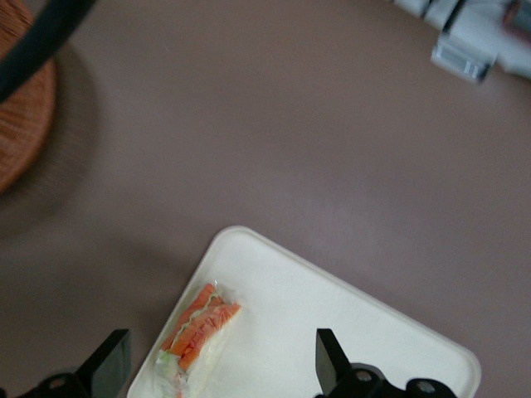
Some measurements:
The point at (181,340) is 2.0 in above the table.
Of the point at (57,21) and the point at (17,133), the point at (57,21) is higher.
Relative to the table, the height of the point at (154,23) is 0.0 in.
